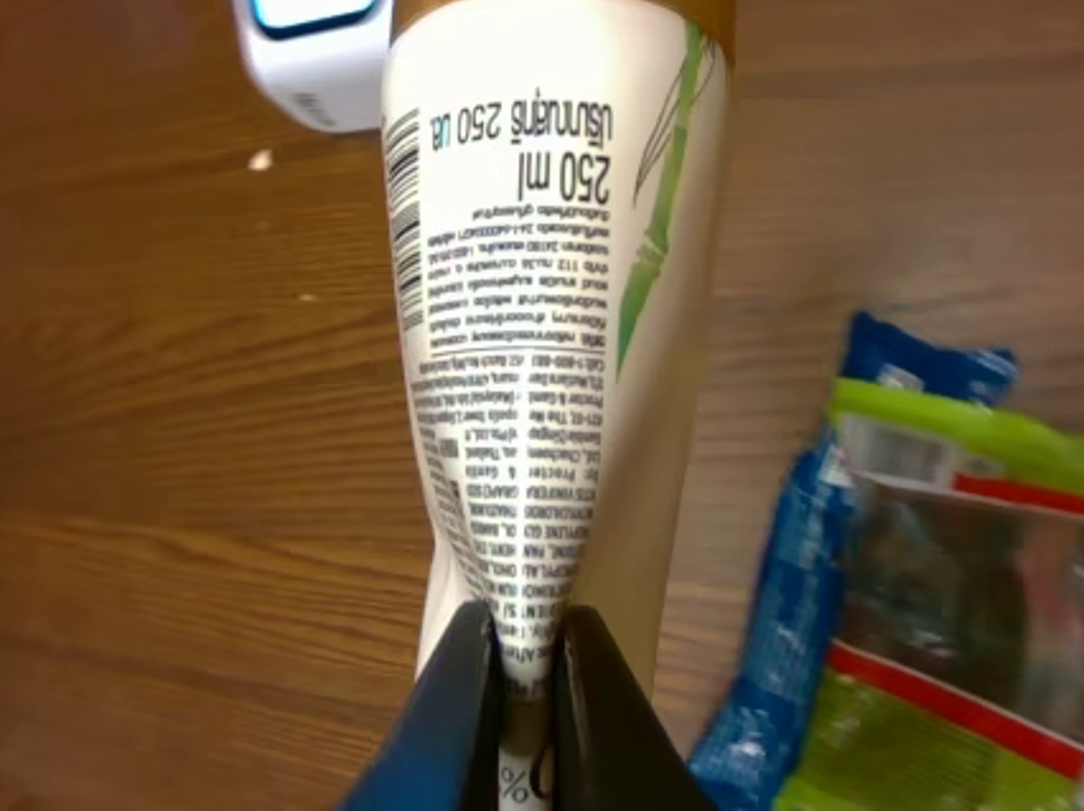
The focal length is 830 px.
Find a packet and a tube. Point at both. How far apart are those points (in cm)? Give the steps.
Packet: pixel (746, 756), depth ≈ 28.7 cm
Tube: pixel (561, 62), depth ≈ 9.4 cm
Offset across the image ≈ 19.0 cm
Depth offset = 28.7 - 9.4 = 19.3 cm
Straight-line distance = √(offset across the image² + depth offset²) = √(19.0² + 19.3²) = 27.1 cm
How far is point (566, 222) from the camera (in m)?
0.093
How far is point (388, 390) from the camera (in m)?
0.407
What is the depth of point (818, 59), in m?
0.341
